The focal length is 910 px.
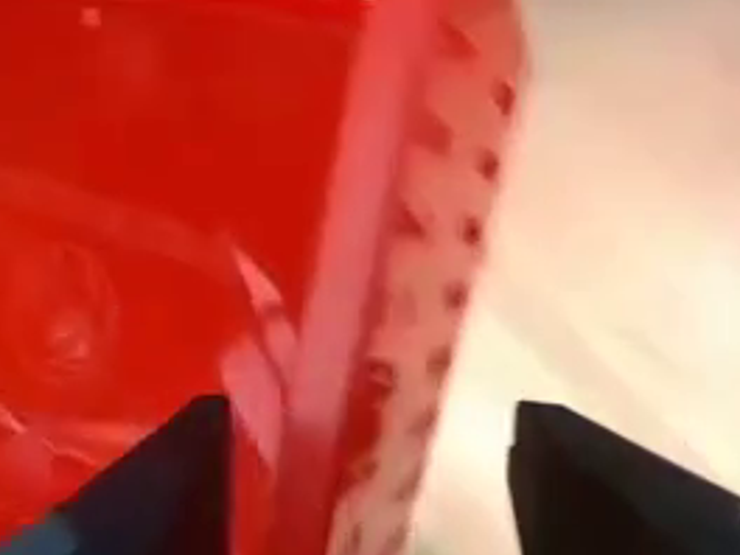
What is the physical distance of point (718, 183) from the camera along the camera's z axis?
0.285 metres

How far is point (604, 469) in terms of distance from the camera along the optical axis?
8.6 centimetres

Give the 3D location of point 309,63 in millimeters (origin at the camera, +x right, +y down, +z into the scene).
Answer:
(-11, -39, 165)

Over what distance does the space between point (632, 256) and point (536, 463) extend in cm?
21.3

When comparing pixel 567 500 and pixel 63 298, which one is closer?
pixel 567 500

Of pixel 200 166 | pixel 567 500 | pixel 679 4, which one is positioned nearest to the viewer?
pixel 567 500

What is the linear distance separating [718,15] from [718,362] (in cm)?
10.6

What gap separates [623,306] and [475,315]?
0.167ft

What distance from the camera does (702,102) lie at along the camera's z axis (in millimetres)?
283

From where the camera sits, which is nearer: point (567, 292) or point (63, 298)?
point (63, 298)

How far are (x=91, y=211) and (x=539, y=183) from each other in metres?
0.172

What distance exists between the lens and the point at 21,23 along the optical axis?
0.610 feet

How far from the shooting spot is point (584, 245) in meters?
0.307

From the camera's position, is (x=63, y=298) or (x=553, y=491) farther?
(x=63, y=298)

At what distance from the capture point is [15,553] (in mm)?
65

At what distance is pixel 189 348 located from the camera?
170 mm

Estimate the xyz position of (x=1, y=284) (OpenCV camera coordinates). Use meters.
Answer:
(-0.078, 0.001, 0.188)

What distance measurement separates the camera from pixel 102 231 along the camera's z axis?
18.0cm

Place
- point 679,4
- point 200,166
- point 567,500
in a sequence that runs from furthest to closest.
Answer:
point 679,4, point 200,166, point 567,500

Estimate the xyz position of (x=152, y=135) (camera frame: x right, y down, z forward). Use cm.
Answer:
(-4.3, -2.8, 17.6)

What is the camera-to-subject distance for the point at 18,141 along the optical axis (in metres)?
0.186

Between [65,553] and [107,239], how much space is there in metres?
0.122

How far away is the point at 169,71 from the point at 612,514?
0.414 feet
